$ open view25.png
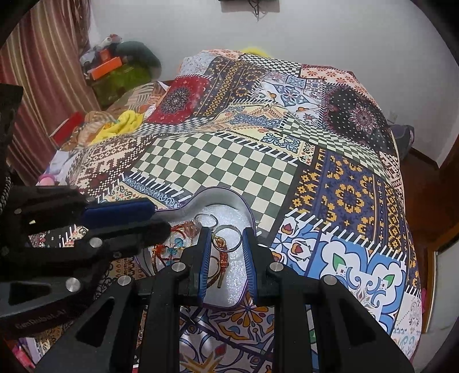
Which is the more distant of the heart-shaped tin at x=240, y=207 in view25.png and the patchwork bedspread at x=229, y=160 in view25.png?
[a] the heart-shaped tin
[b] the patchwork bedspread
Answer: [b]
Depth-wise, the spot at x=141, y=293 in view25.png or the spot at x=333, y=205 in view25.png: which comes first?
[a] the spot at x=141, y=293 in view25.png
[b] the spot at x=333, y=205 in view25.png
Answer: [a]
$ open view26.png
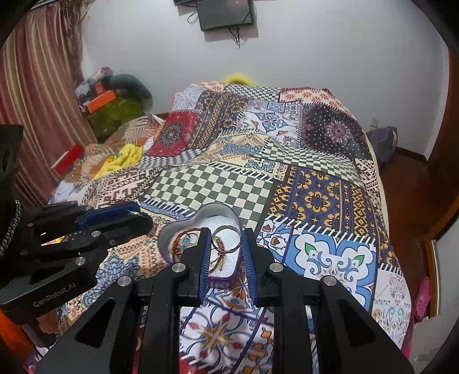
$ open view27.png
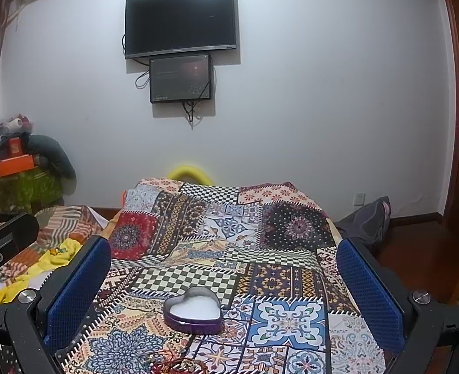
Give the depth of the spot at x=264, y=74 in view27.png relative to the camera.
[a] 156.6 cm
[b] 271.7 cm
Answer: [a]
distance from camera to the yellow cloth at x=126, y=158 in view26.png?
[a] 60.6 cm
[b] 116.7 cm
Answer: [a]
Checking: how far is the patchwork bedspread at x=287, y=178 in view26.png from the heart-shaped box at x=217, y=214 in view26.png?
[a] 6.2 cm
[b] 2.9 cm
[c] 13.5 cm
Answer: [c]
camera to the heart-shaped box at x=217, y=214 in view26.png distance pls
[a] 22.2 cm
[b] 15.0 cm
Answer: [a]
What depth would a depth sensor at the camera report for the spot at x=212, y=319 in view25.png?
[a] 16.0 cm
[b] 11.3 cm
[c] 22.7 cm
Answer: [b]
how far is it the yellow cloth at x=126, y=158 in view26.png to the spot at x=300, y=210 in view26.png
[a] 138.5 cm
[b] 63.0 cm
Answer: [b]
